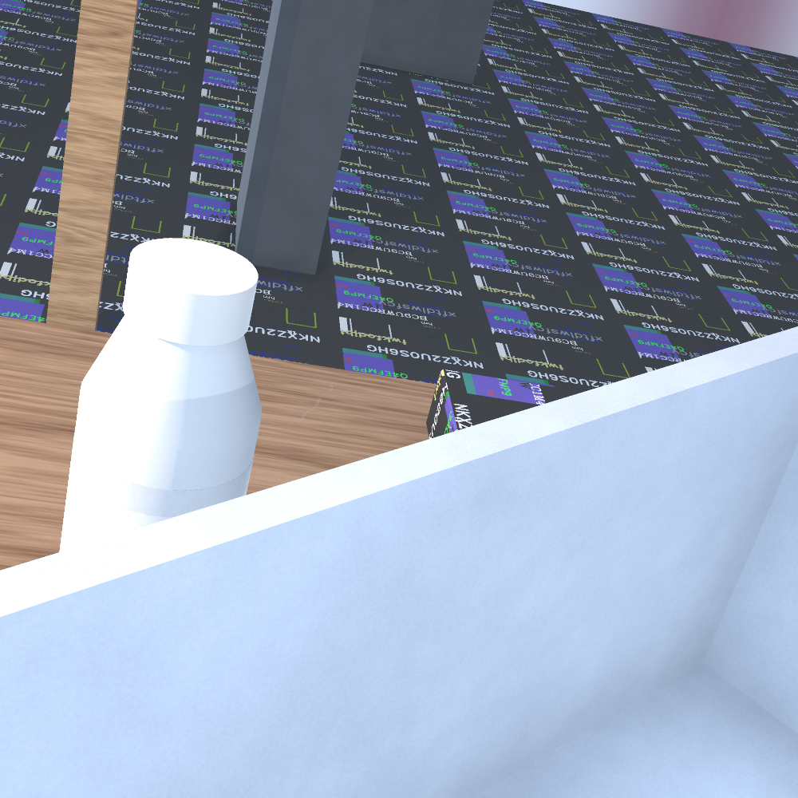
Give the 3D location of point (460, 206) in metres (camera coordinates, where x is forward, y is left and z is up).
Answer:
(2.676, -0.123, 0.387)

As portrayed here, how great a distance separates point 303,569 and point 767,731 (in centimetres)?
21.2

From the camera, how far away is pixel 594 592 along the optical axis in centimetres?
33.4

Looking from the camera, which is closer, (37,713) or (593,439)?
(37,713)

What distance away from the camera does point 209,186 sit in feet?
8.096

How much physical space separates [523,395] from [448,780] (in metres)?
0.198

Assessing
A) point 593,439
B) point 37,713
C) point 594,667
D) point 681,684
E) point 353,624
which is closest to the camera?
point 37,713

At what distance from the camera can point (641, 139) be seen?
3.405 meters

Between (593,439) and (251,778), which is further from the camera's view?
(593,439)

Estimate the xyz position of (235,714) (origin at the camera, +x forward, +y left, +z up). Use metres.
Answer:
(0.249, 0.031, -0.059)

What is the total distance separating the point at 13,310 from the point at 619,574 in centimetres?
167.7

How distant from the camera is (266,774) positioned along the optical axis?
0.878 ft

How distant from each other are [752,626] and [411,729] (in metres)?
0.145

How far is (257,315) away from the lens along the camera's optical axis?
80.85 inches

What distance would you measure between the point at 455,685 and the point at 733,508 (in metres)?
0.109

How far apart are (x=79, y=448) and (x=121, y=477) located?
0.61 inches

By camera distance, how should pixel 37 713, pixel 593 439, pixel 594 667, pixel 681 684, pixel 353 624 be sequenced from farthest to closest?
pixel 681 684 > pixel 594 667 > pixel 593 439 > pixel 353 624 > pixel 37 713

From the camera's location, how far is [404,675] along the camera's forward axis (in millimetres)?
287

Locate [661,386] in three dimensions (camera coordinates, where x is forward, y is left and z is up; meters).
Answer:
(0.310, -0.061, 0.003)

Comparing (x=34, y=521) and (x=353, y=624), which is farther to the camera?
(x=34, y=521)

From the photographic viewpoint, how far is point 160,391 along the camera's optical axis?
308 millimetres

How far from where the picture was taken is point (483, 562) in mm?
286

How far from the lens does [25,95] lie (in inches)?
105.00
